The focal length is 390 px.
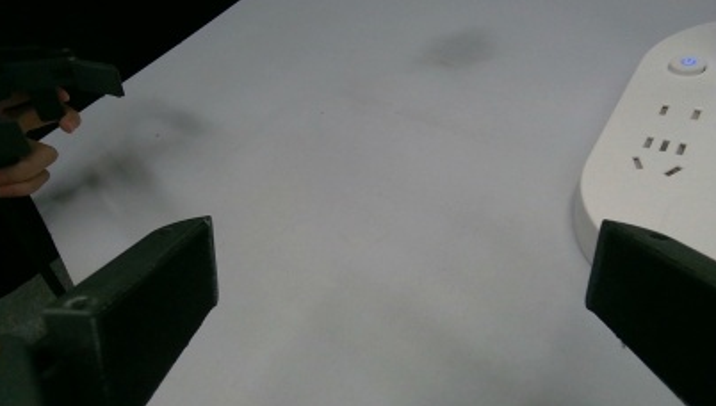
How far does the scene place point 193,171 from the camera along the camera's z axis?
1.121 feet

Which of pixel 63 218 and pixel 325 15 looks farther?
pixel 325 15

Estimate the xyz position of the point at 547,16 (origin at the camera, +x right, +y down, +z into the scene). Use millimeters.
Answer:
(156, -153, 312)

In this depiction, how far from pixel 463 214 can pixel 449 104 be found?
102 millimetres

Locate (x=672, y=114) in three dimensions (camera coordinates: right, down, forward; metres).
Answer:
(0.153, -0.043, 0.185)

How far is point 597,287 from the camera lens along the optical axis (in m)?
0.09

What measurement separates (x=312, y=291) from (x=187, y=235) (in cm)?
15.1

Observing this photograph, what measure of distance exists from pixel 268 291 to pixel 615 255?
195 mm

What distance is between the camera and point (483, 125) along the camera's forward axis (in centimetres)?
26.2

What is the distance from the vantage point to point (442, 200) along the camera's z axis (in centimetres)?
23.5

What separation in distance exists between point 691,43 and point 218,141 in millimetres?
348

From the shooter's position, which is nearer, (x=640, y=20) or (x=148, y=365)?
(x=148, y=365)

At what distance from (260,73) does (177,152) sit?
0.396 ft

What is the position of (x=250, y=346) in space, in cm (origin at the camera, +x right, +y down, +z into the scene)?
(-6.0, 8.0, 21.8)

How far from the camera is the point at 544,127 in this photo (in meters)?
0.24

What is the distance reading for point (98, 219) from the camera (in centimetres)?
34.3

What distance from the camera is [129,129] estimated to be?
434 millimetres

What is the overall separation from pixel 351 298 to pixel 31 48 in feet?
1.06

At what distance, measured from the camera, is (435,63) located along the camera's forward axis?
1.059ft

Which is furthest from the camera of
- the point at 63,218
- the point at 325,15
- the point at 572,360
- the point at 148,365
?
the point at 325,15

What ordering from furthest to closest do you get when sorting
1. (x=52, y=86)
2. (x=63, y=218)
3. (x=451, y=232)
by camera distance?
(x=63, y=218) → (x=52, y=86) → (x=451, y=232)

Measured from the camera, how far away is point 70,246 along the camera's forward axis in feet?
1.09
